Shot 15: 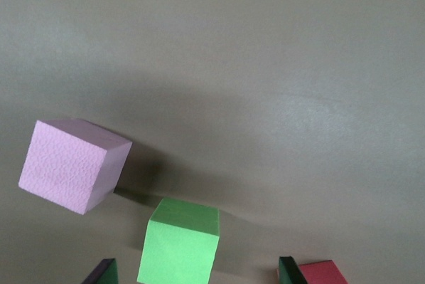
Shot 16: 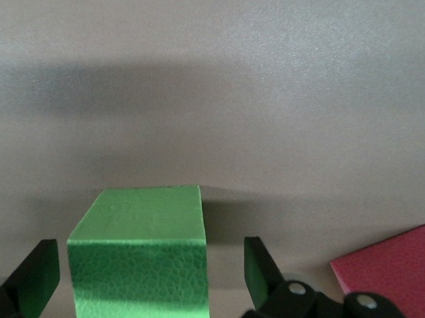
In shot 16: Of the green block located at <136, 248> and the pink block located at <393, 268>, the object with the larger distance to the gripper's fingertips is the pink block.
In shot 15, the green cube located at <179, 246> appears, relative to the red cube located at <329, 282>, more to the left.
